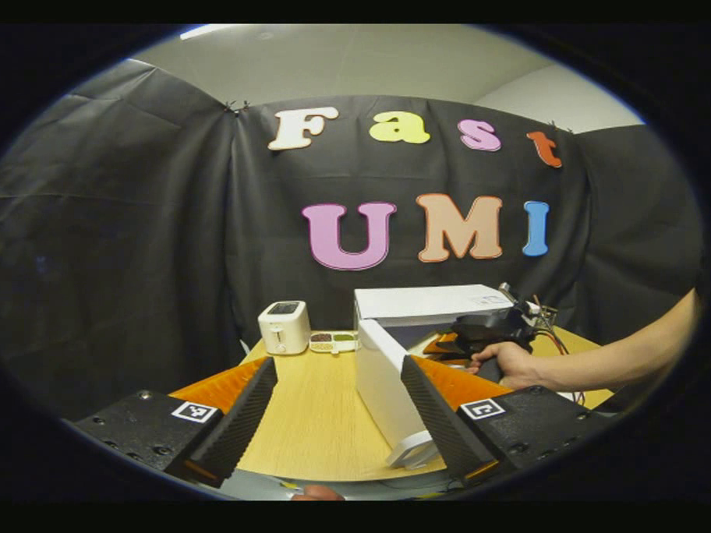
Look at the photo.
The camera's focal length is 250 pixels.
spatial distance the small white toaster at pixel 284,326 to the surface at 172,254 (centimetres): 41.5
camera range to the small white toaster at pixel 284,326 (centimetres): 64.0
line length the surface at 288,218 to the wooden table at pixel 313,418 (centimetres): 69.0
depth to the wooden table at pixel 313,418 (centimetres): 42.6
camera depth of the surface at 240,163 (centimetres): 76.3
measured depth of the surface at 172,254 (centimetres): 58.8
sensor-to-surface at 528,182 distance (centimetres): 80.6
